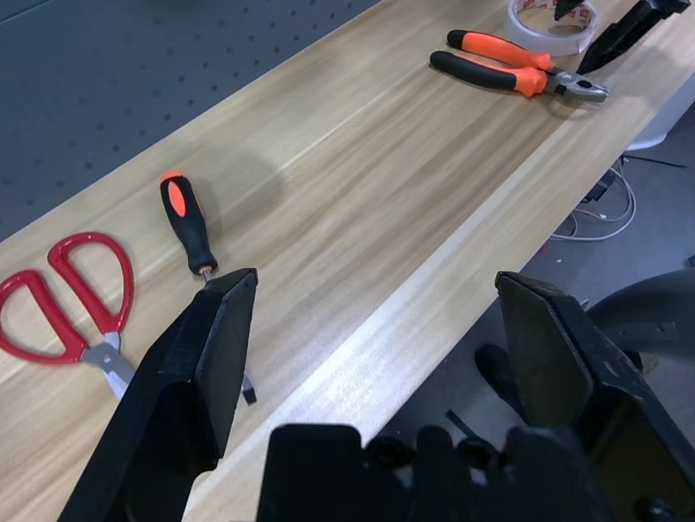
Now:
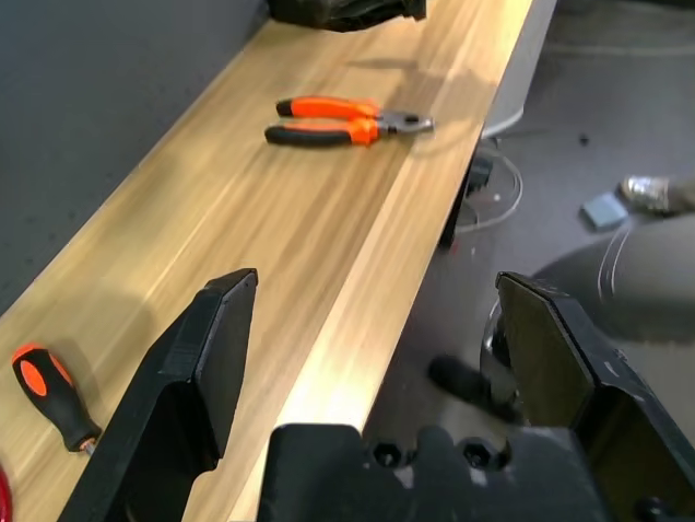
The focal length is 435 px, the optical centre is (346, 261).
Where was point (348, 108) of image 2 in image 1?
[521, 55]
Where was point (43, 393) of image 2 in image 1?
[182, 214]
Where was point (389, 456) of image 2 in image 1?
on the gripper
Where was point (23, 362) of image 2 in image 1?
[171, 183]
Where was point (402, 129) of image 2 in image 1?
[572, 90]
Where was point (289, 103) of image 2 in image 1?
[462, 34]
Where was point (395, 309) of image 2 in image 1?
[514, 254]
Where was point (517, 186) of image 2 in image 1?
[629, 212]
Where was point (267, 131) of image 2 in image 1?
[433, 54]
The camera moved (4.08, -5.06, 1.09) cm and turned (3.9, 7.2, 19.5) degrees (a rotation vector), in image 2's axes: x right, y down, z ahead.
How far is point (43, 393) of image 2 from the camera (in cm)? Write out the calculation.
In image 1: (182, 214)
Lens distortion: small
Without the rotation = (182, 214) rotated by (-3.9, -7.2, -19.5) degrees = (116, 312)
Disparity in y = 312 - 393 = -81 px
Pixels from centre = 312 - 261 = 51 px
Depth = (focal length * move down - pixels from centre * move ahead) / disparity = (435 * (-5.06) - 51 * 1.09) / (-81) = (-2201.1 - 55.59) / (-81) = -2256.69 / (-81) = 27.9 cm
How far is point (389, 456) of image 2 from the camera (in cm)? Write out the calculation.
In image 1: it moves with the camera, so can't triangulate
Depth by eye ≈ 6.3 cm
